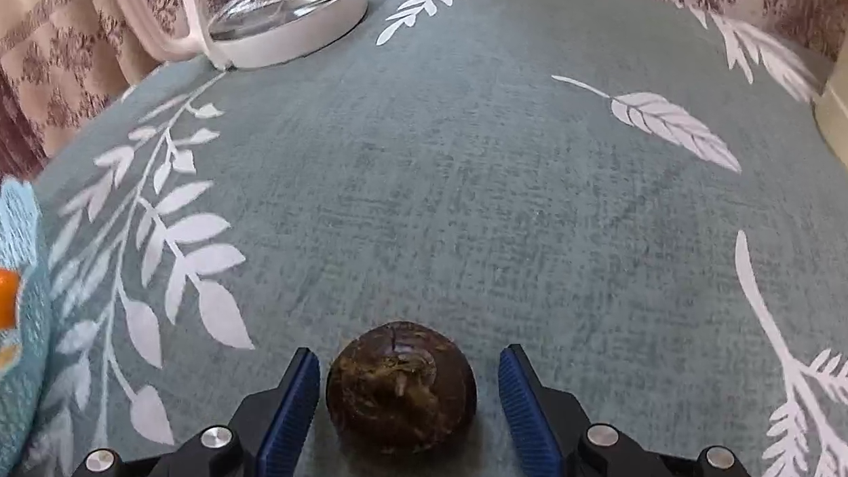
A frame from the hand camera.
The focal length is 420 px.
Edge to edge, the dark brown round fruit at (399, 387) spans 4.0 cm.
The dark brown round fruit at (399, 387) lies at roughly 10.0 cm from the camera.
